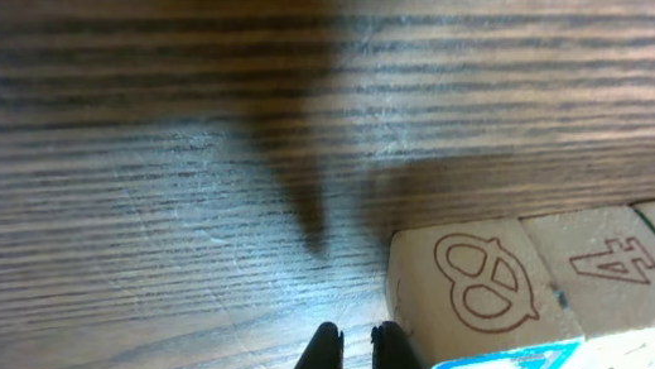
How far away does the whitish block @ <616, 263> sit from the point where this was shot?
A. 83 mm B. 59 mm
A
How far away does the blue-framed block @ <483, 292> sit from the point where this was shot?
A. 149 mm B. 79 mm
B
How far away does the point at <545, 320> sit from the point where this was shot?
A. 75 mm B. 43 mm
A
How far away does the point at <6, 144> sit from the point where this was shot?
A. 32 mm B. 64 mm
B
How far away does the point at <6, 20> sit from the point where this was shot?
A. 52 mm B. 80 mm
A
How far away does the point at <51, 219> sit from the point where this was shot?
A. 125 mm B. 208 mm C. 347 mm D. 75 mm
D
